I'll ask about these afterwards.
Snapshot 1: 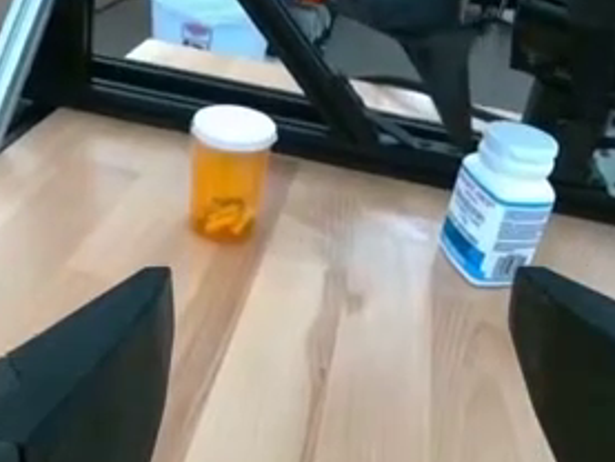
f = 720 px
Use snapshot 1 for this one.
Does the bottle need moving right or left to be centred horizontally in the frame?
left

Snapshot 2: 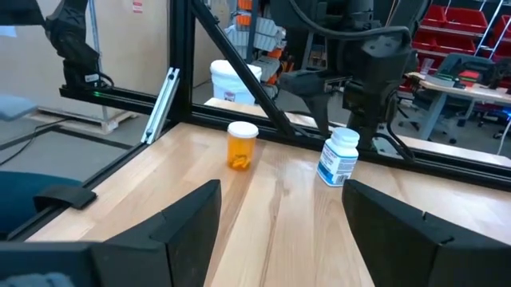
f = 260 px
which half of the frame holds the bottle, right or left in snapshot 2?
right

